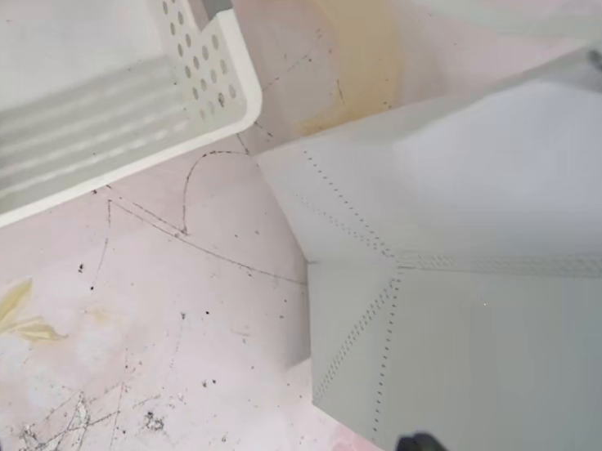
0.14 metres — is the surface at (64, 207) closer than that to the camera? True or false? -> False
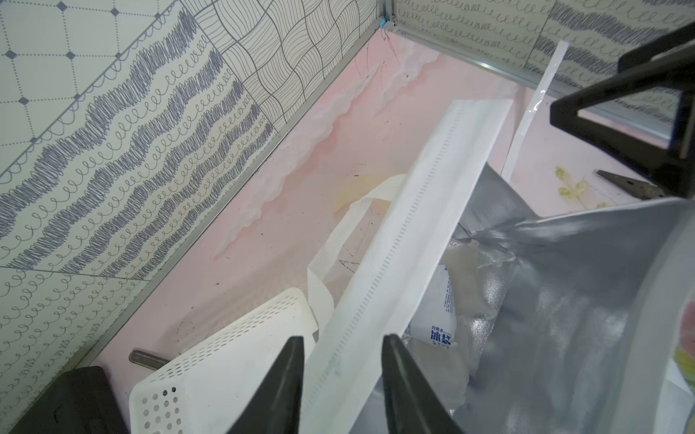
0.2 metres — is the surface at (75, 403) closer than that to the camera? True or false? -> False
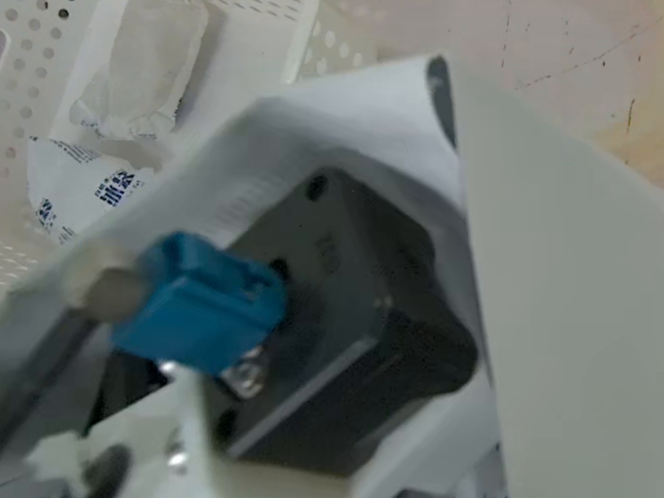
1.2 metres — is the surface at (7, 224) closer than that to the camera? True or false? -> True
